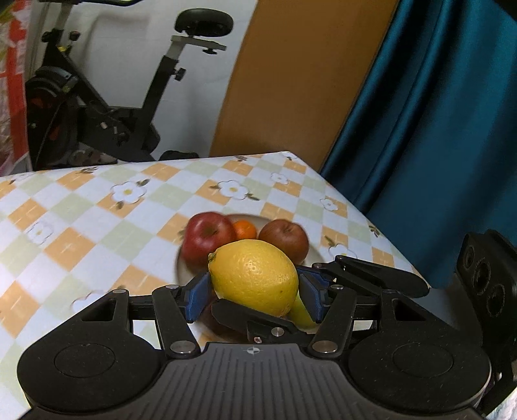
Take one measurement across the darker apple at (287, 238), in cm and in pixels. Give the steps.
Physical span: about 6.2 cm
Edge pixels: (266, 223), (308, 252)
Span in the image = sqrt((308 - 266)^2 + (252 - 223)^2) = 51 px
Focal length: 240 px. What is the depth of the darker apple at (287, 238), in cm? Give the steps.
Distance from the camera = focal length * physical span / span in the image = 240 * 6.2 / 51 = 29.2 cm
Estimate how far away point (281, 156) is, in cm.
59.4
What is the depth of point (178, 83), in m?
0.974
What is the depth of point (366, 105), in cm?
52.6
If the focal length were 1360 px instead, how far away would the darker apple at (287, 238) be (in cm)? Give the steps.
Distance from the camera = focal length * physical span / span in the image = 1360 * 6.2 / 51 = 165.3 cm
